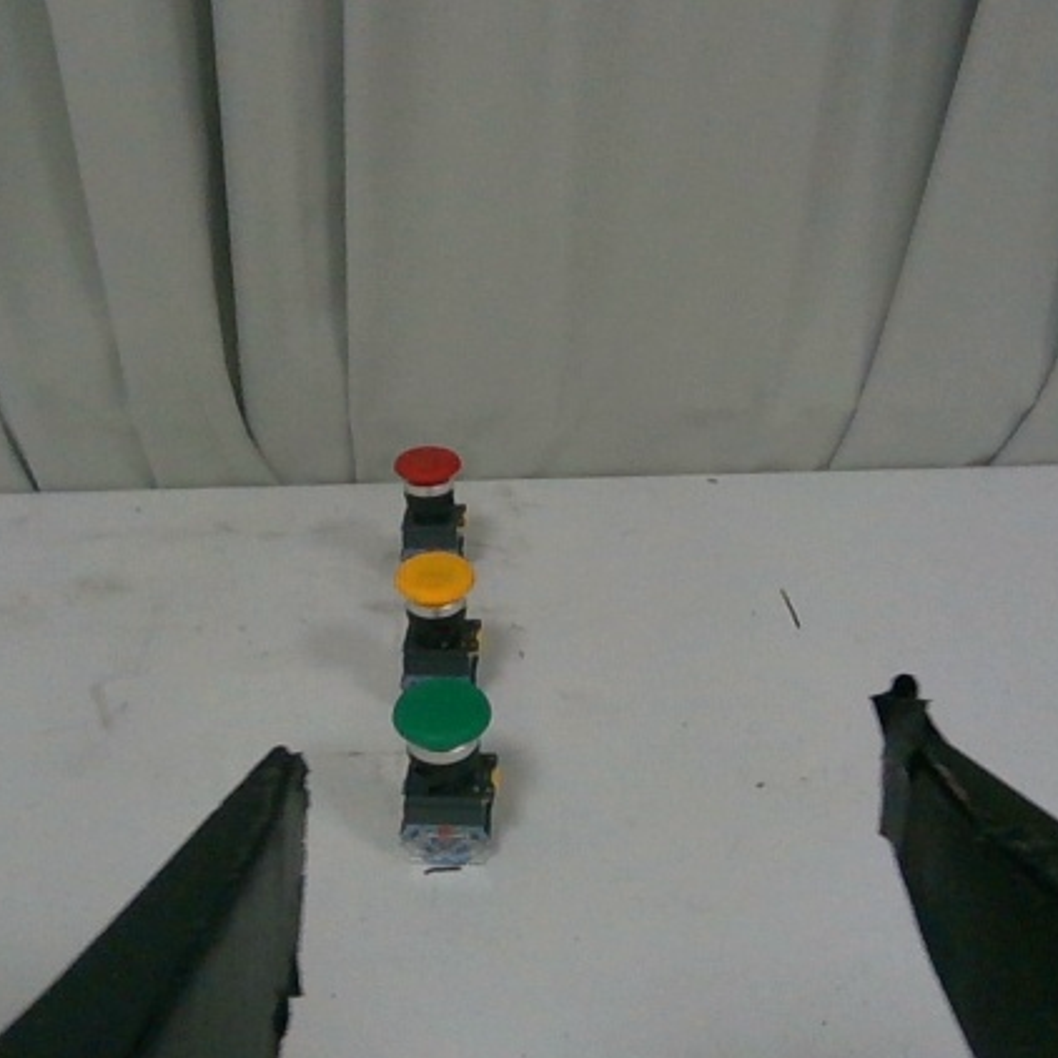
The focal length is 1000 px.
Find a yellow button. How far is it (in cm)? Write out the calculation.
Pixel: (432, 580)
Endpoints: (397, 579), (472, 579)
Size in the image = 472 - 397 = 75 px
True size ≈ 3.5 cm
Distance = focal length * true size / size in the image = 1000 * 3.5 / 75 = 46.7 cm
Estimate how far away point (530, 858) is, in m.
0.420
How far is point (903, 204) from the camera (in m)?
0.588
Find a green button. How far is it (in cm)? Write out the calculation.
Pixel: (445, 713)
Endpoints: (394, 715), (490, 715)
Size in the image = 490 - 394 = 96 px
True size ≈ 3.7 cm
Distance = focal length * true size / size in the image = 1000 * 3.7 / 96 = 38.5 cm
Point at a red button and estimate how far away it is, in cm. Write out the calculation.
Pixel: (427, 467)
Endpoints: (394, 467), (460, 467)
Size in the image = 460 - 394 = 66 px
True size ≈ 3.7 cm
Distance = focal length * true size / size in the image = 1000 * 3.7 / 66 = 56.1 cm
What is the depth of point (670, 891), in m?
0.405
